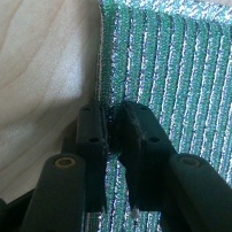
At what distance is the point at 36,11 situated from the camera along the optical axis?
0.096 metres

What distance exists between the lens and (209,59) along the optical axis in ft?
0.368

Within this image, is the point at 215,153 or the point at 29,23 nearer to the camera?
the point at 29,23

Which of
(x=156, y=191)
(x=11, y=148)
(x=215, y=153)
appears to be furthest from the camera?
(x=215, y=153)

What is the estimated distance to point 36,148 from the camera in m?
0.107

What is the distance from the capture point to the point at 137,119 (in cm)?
8.8

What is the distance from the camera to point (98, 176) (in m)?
0.076

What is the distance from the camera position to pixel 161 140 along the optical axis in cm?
7.9

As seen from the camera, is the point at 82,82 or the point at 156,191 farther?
the point at 82,82

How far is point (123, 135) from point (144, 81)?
24 millimetres

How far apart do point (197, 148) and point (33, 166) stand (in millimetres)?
77

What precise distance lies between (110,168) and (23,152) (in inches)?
1.51

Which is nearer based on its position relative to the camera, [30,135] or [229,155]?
[30,135]

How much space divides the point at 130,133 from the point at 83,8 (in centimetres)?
5.7

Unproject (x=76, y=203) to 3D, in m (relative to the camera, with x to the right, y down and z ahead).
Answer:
(-0.009, 0.020, 0.056)

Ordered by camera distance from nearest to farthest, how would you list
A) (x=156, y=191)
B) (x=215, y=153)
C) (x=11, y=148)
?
(x=156, y=191)
(x=11, y=148)
(x=215, y=153)

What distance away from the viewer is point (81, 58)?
0.108 m

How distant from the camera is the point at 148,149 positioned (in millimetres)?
76

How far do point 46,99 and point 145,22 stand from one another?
50 mm

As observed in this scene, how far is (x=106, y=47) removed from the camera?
0.096 m

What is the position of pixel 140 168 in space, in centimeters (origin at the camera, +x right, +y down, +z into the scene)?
(0.7, 1.6, 7.7)

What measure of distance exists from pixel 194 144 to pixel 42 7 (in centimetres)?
9.1

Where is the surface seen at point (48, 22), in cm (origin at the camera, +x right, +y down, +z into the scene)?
(-2.7, -3.8, 9.9)
